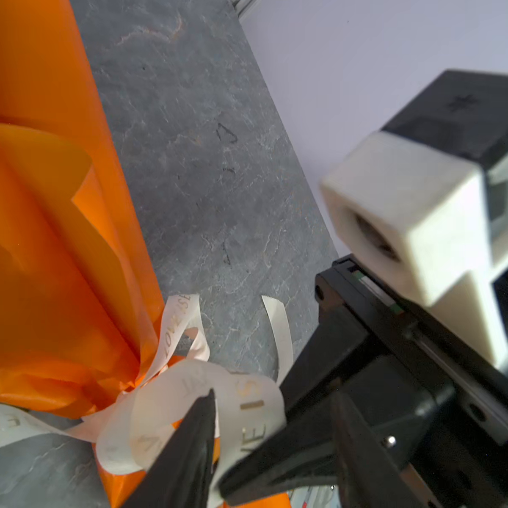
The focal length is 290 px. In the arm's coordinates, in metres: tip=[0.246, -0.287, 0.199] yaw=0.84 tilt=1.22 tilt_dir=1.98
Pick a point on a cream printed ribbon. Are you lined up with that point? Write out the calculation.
Cream printed ribbon: pixel (130, 431)
Where the gripper would land if lowered straight down: (149, 424)
Error right in the picture ≈ -0.001 m
Error up in the picture ≈ -0.002 m
Picture right, in the arm's axes = (cos(yaw), sin(yaw)) = (cos(0.84), sin(0.84)) = (0.667, 0.745)
Picture up, in the arm's axes = (-sin(yaw), cos(yaw)) = (-0.745, 0.667)
Move = error right * picture right + error up * picture up = -0.001 * (0.667, 0.745) + (-0.002) * (-0.745, 0.667) = (0.001, -0.002) m
New position = tip + move = (0.246, -0.287) + (0.001, -0.002) = (0.247, -0.289) m
Length of the move = sqrt(0.001^2 + (-0.002)^2) = 0.002 m
Lined up (within 0.02 m)? 0.002 < 0.02, so yes
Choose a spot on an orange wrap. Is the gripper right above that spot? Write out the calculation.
Orange wrap: pixel (3, 265)
Where the gripper would land if lowered straight down: (149, 424)
Error right in the picture ≈ -0.071 m
Error up in the picture ≈ 0.057 m
Picture right, in the arm's axes = (cos(yaw), sin(yaw)) = (cos(0.84), sin(0.84)) = (0.667, 0.745)
Picture up, in the arm's axes = (-sin(yaw), cos(yaw)) = (-0.745, 0.667)
Move = error right * picture right + error up * picture up = -0.071 * (0.667, 0.745) + 0.057 * (-0.745, 0.667) = (-0.090, -0.015) m
New position = tip + move = (0.246, -0.287) + (-0.090, -0.015) = (0.156, -0.302) m
Length of the move = sqrt((-0.090)^2 + (-0.015)^2) = 0.091 m
Lined up (within 0.02 m)? 0.091 >= 0.02, so no
